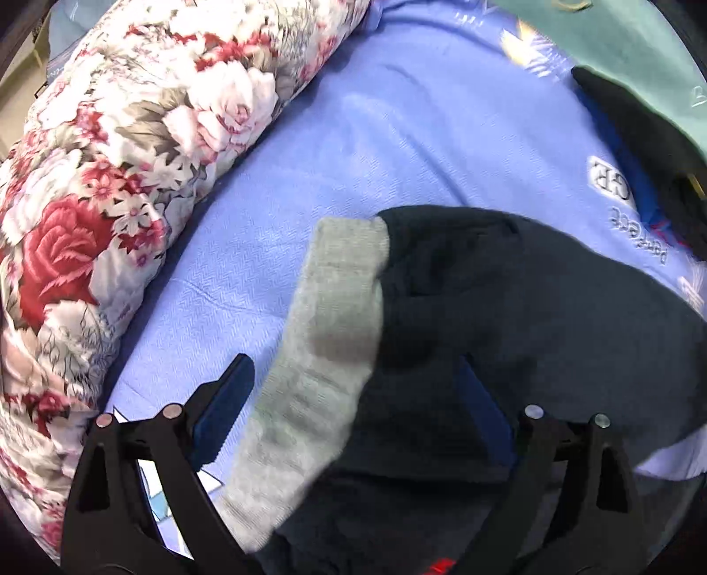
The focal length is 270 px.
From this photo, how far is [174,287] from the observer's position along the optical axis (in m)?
0.156

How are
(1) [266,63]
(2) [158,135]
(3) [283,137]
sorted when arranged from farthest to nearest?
(3) [283,137] > (1) [266,63] > (2) [158,135]

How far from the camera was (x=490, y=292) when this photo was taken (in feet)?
0.443

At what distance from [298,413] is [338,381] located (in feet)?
0.088

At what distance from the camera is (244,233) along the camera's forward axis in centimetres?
17.1

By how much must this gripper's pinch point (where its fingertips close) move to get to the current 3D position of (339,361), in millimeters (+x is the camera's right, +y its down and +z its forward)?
(-7, 5, 4)

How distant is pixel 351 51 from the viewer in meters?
0.240

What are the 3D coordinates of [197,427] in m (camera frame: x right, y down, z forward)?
(-0.047, 0.043, 0.064)

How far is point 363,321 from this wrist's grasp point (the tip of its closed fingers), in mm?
18

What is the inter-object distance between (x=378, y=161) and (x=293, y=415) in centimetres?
17.2

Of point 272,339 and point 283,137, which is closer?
point 272,339

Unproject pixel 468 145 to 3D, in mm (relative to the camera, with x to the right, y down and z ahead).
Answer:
(89, -108, 179)

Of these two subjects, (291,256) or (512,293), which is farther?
(291,256)

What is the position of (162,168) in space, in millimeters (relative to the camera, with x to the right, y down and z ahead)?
(-112, -67, 119)

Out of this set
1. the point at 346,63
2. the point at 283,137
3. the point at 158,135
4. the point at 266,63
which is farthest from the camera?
the point at 346,63

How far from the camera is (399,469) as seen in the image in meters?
0.109

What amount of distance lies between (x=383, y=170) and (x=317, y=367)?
5.42 inches

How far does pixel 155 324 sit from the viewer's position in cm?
14.7

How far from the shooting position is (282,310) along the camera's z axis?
0.154 metres

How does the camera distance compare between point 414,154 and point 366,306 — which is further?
point 414,154

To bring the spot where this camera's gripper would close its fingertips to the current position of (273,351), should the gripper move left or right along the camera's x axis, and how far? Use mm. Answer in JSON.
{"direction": "left", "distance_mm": 45}

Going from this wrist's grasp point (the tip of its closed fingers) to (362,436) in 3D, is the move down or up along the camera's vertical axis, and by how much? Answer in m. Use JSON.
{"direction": "down", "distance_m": 0.041}

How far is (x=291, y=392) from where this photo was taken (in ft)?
0.420

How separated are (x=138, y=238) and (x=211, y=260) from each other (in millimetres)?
53

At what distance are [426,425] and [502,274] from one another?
91mm

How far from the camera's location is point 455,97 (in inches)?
7.54

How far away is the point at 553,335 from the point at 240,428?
0.601ft
